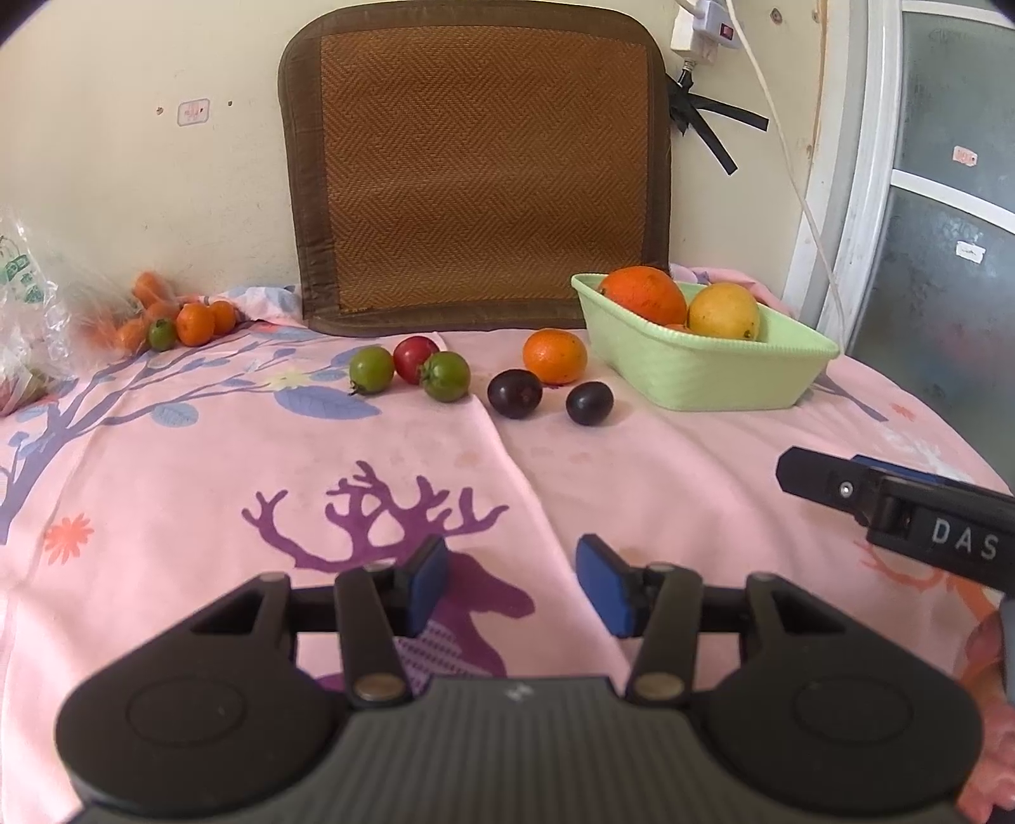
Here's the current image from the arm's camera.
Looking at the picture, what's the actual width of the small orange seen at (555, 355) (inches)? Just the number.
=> 1.6
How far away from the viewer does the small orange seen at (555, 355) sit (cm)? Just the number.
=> 28.6
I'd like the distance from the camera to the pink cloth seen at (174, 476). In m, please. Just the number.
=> 0.183
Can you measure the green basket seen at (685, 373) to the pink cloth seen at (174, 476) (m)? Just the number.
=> 0.279
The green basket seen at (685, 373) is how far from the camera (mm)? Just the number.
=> 260
